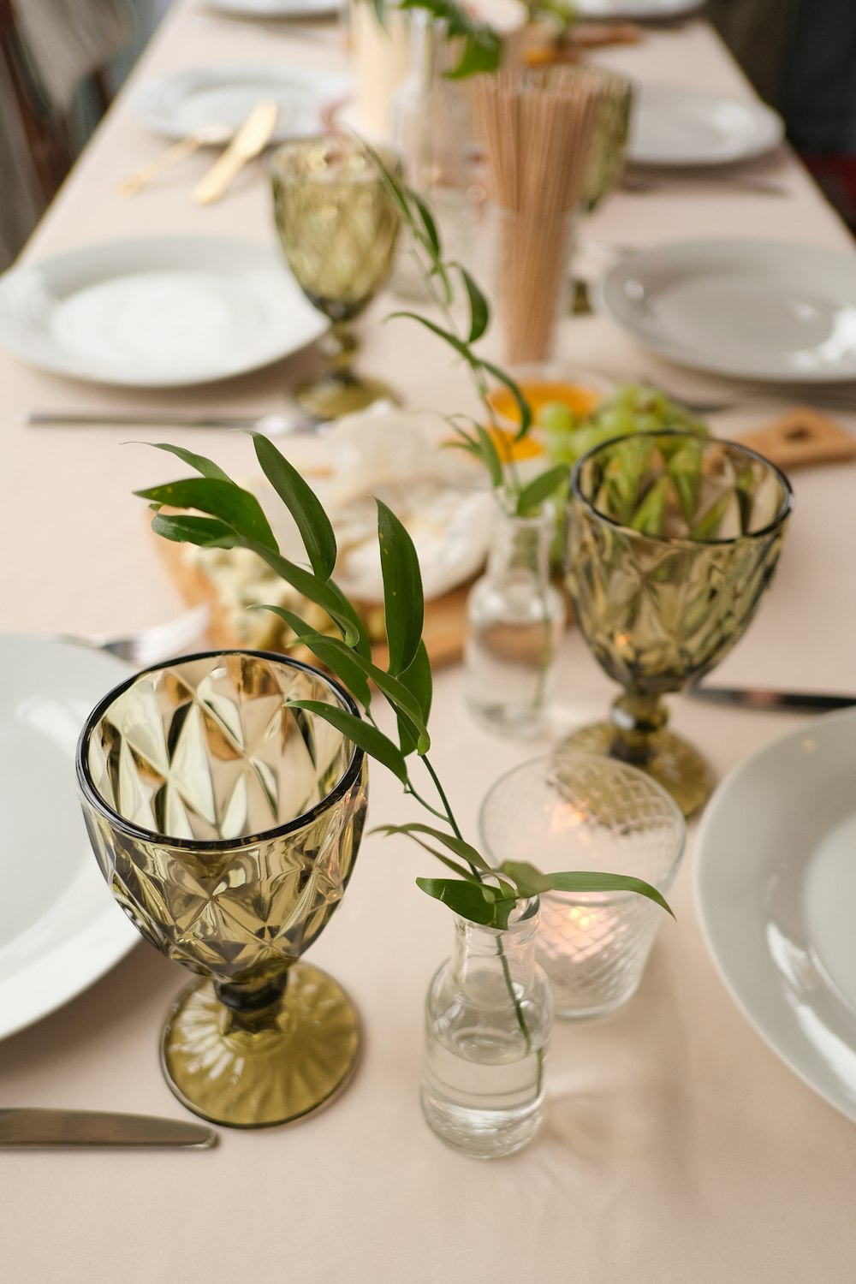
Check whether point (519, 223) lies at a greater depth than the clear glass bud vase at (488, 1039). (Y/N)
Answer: Y
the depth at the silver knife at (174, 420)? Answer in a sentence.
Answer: The silver knife at (174, 420) sits about 945 mm away.
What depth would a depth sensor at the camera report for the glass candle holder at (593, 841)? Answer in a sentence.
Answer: The camera is 674 mm from the glass candle holder at (593, 841).
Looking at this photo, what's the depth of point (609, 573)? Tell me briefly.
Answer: Around 691 mm.
